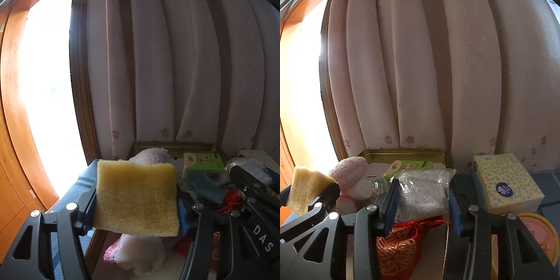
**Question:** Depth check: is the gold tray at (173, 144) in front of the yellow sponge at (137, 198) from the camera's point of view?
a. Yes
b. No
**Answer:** b

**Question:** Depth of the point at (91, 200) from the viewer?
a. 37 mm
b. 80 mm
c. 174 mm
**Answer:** b

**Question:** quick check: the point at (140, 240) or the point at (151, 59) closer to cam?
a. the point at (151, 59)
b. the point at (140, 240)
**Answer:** b

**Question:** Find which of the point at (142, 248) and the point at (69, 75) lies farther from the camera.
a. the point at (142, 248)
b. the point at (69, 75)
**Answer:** b

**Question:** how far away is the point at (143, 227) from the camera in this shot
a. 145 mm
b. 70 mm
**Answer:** b

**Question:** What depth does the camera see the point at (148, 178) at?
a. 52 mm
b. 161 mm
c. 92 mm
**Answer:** c

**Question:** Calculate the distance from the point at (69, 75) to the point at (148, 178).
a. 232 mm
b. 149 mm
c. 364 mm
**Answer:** c

